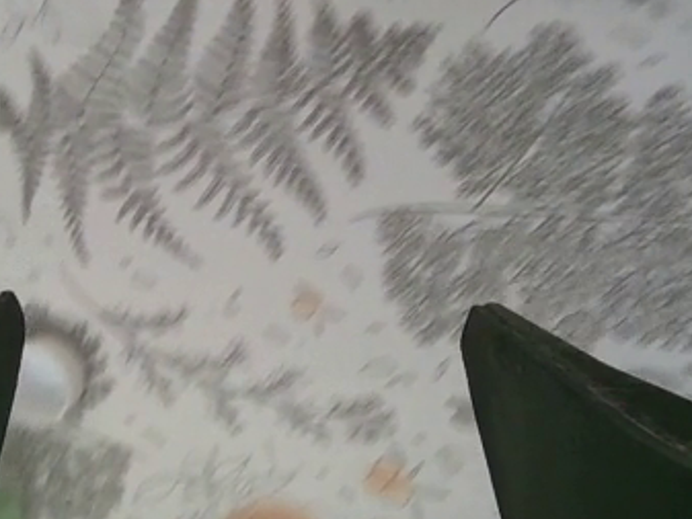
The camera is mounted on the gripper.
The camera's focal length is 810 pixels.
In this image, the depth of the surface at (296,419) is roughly 11.3 inches.
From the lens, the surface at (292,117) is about 10.4 inches away.
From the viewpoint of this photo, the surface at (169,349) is 11.3 inches away.
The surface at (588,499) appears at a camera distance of 3.9 inches.
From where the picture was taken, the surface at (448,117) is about 10.1 inches away.
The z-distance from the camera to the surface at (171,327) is 11.3 inches.
